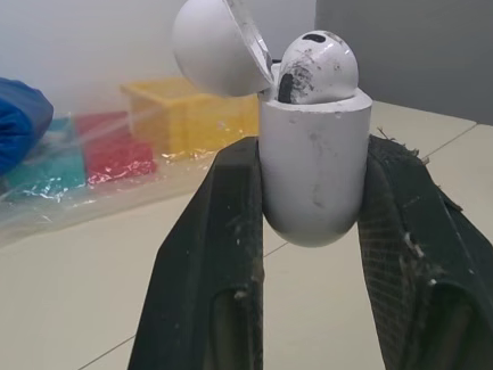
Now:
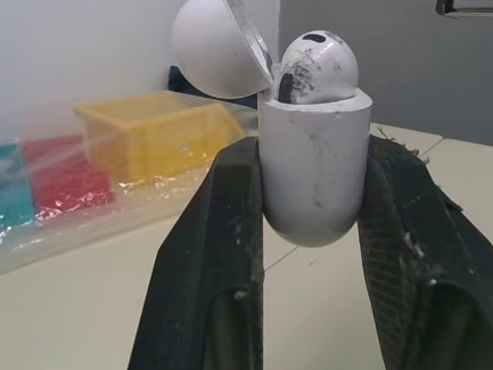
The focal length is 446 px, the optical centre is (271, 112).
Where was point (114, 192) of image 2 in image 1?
[157, 162]
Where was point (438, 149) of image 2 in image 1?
[470, 136]
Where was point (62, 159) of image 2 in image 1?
[110, 132]
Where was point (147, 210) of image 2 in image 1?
[187, 179]
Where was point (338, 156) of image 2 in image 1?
moved
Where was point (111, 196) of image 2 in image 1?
[154, 165]
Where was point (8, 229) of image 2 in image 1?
[64, 190]
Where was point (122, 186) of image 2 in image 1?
[165, 156]
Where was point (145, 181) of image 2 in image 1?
[185, 153]
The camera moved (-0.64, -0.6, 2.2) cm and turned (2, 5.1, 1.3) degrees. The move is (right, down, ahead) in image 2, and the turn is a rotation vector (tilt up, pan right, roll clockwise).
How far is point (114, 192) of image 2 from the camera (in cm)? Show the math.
Same point in image 1: (157, 162)
Lens distortion: small
Corrected for the turn = (157, 162) rotated by (-2, -5.1, -1.3) degrees = (114, 183)
Disparity in y = 183 − 192 = -9 px, too small to triangulate
Depth ≈ 44.4 cm
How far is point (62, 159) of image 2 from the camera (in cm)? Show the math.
Same point in image 1: (110, 132)
Lens distortion: small
Corrected for the turn = (110, 132) rotated by (-2, -5.1, -1.3) degrees = (64, 153)
Disparity in y = 153 − 159 = -6 px, too small to triangulate
Depth ≈ 49.1 cm
